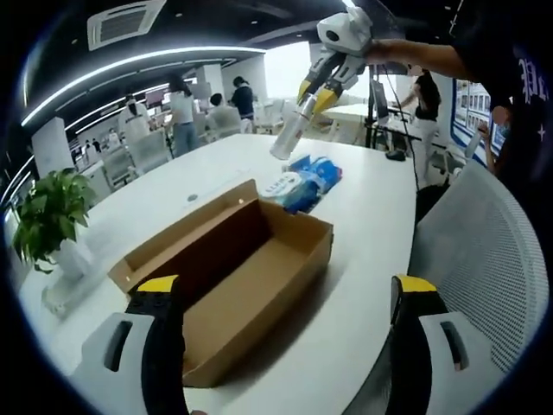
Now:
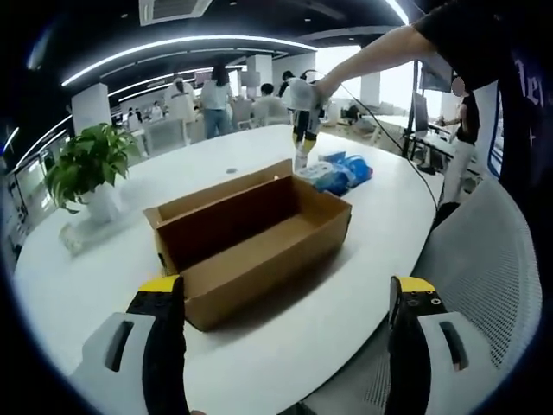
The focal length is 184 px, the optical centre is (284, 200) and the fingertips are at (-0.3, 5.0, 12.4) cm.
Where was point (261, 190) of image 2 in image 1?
[228, 222]
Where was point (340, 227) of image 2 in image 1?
[324, 251]
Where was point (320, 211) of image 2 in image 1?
[298, 234]
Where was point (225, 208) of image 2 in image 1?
[194, 250]
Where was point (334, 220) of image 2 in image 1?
[318, 247]
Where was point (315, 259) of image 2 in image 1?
[305, 290]
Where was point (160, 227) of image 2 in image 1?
[130, 289]
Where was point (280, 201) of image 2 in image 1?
[250, 228]
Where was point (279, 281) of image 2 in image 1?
[271, 325]
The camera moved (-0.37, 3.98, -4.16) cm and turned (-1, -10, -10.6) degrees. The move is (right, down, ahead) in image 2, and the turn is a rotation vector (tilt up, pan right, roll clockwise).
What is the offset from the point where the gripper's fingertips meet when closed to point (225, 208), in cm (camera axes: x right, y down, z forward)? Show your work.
In image 1: (194, 250)
Lens distortion: too large to triangulate
Estimated depth: about 31.1 cm
Right of the camera: about -10.4 cm
Down from the camera: about 1.5 cm
From the fingertips = (right, down, depth) - fingertips = (-10.4, 1.5, 31.1) - (-0.3, 5.0, 12.4) = (-10.1, -3.5, 18.7) cm
Would the fingertips close on that exact spot? no
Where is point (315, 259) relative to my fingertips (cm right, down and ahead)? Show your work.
In image 1: (305, 290)
Lens distortion: too large to triangulate
Estimated depth: about 28.1 cm
Right of the camera: about 5.1 cm
Down from the camera: about 9.5 cm
From the fingertips = (right, down, depth) - fingertips = (5.1, 9.5, 28.1) - (-0.3, 5.0, 12.4) = (5.4, 4.5, 15.7) cm
Would the fingertips close on that exact spot? no
